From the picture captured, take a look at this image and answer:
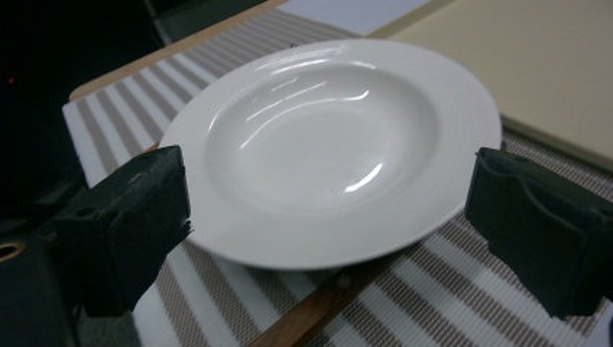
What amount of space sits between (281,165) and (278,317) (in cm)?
10.0

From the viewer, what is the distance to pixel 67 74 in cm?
135.4

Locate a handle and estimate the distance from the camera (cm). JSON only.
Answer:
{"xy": [307, 313], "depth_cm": 14.9}

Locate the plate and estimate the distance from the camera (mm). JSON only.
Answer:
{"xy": [333, 145], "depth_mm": 222}

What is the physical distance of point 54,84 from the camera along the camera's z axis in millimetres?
1341

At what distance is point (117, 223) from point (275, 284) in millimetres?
114

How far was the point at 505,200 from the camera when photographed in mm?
79

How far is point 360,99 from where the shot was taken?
0.799 feet

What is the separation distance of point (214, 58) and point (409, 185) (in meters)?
0.303

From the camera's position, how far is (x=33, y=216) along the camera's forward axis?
108.0 cm

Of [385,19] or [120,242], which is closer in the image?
[120,242]

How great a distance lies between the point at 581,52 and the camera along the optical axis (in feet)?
0.828

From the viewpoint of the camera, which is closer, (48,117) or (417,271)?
(417,271)

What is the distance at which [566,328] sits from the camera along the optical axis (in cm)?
12.7

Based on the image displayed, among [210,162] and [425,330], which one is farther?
[210,162]

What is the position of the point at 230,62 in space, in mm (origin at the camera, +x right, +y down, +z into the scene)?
(-87, -126, 357)

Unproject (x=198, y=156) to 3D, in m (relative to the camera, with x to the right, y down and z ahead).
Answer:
(-0.071, -0.011, 0.205)

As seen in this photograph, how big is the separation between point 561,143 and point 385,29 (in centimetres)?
20.1

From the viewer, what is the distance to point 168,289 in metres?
0.173
